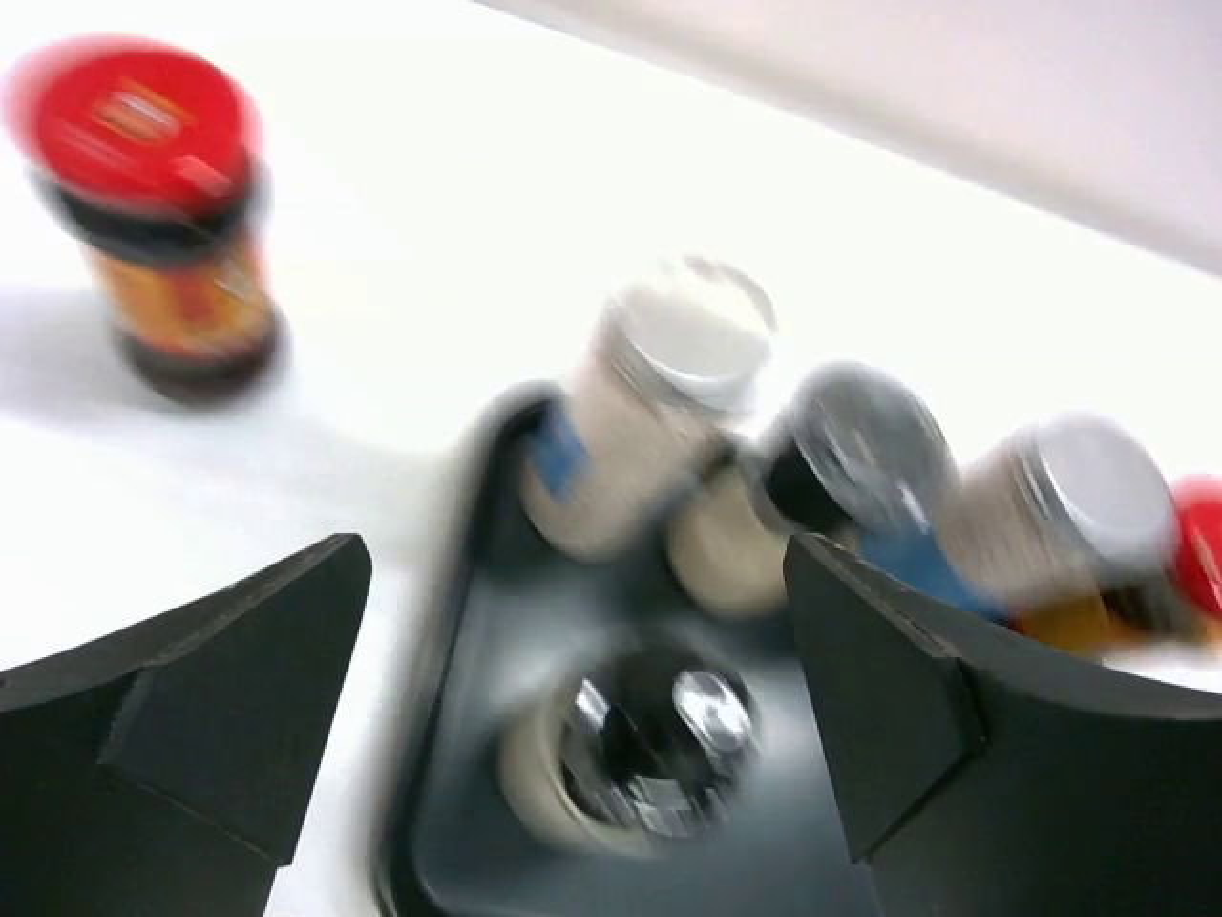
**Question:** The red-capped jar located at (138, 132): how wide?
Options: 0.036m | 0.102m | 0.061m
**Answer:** 0.061m

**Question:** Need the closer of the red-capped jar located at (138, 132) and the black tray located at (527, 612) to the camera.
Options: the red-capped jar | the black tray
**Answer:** the red-capped jar

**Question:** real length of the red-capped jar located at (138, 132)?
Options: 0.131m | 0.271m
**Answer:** 0.131m

